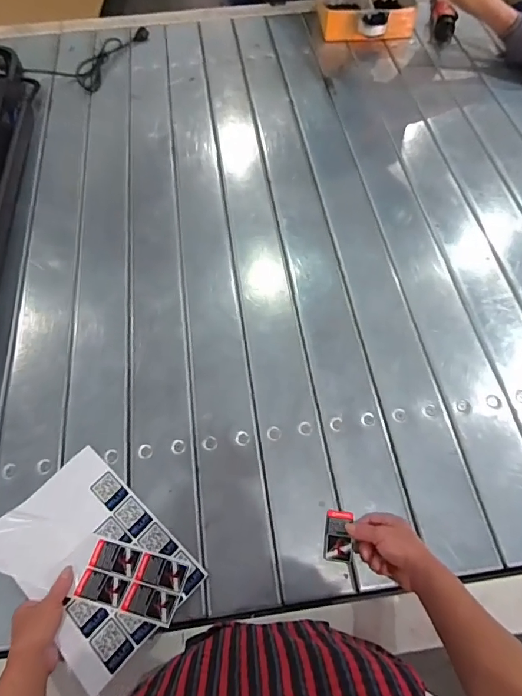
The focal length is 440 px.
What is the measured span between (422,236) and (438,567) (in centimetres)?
62.4

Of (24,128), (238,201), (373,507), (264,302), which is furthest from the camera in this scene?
(24,128)

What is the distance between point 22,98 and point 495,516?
53.14 inches

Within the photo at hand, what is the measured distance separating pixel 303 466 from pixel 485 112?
1.031m

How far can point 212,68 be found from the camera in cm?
122.4

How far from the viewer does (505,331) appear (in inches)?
30.47

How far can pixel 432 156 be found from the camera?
3.367 feet

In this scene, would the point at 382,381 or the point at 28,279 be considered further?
the point at 28,279

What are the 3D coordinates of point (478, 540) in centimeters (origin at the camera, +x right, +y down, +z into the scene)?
(30.2, 26.6, 61.0)

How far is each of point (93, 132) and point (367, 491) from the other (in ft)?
3.392

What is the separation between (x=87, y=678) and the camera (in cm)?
50.1

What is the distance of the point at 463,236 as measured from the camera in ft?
2.911

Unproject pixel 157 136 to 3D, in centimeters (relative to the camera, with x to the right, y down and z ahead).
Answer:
(-25.3, -51.7, 107.8)

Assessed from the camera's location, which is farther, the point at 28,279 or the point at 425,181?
the point at 425,181

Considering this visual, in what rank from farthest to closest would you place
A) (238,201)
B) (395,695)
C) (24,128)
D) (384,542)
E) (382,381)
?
(24,128) > (238,201) > (382,381) > (384,542) > (395,695)

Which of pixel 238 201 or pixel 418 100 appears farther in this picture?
pixel 418 100

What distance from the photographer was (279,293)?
81.7 cm

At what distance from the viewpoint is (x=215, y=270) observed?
2.820 ft

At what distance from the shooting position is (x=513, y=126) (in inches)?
42.74

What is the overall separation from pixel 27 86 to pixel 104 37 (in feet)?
0.961

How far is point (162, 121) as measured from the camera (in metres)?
1.105

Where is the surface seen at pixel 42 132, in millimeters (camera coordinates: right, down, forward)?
(-539, -533, 1086)

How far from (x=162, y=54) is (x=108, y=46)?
153 mm
